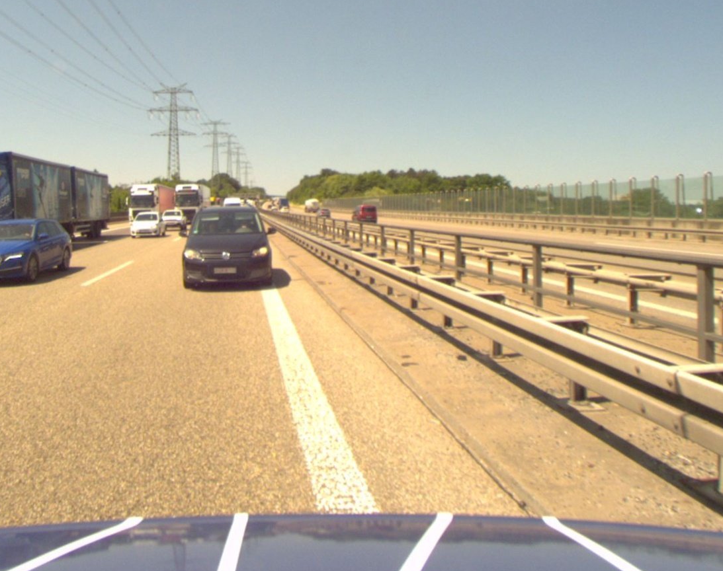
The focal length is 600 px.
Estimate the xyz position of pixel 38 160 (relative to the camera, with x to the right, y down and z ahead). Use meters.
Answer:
(-13.64, -5.09, 22.69)

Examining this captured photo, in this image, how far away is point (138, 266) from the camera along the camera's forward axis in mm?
17199

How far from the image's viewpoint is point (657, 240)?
119 feet

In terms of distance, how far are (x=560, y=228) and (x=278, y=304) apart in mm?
41802

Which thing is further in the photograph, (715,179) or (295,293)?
(715,179)

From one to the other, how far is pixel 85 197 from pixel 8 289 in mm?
19425

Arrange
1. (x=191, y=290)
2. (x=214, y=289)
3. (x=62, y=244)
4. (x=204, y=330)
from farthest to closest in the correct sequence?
1. (x=62, y=244)
2. (x=214, y=289)
3. (x=191, y=290)
4. (x=204, y=330)

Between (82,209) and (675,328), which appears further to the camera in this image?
(82,209)

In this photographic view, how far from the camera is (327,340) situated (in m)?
7.77

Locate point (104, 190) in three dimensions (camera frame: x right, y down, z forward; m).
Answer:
(-15.88, -5.72, 34.07)

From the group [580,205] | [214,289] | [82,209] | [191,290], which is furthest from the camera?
[580,205]

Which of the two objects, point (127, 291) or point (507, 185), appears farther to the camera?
point (507, 185)

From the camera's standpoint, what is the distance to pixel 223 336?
789cm

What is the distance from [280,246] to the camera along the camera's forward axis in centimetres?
2306

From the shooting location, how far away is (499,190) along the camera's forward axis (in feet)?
196

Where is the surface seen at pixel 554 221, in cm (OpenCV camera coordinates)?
(1319, -484, 4713)

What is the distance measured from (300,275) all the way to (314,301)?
4.03 meters

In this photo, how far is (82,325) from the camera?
8.54 meters

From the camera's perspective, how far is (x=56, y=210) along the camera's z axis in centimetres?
2501

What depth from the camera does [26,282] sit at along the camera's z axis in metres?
12.3

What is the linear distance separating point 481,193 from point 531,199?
10.0 metres

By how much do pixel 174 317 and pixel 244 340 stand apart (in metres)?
1.97

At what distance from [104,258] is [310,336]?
14850 millimetres
